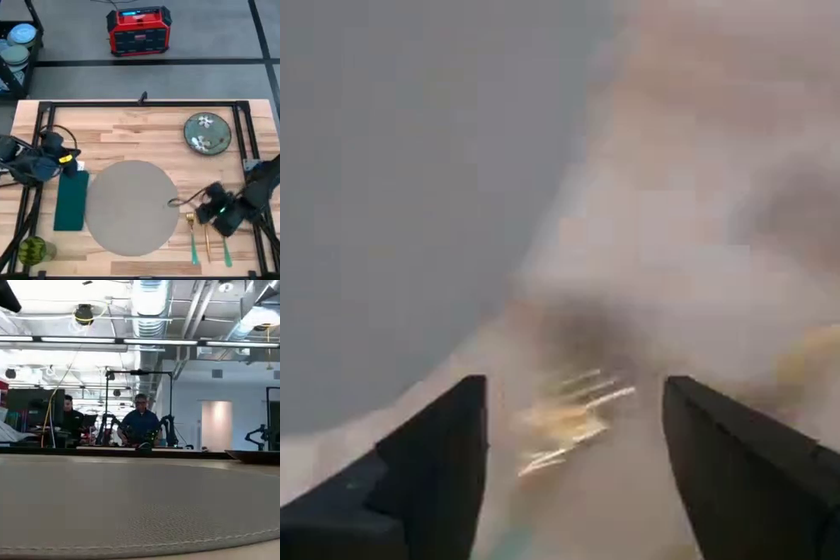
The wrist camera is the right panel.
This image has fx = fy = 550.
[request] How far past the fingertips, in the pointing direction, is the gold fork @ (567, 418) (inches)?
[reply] 3.1in
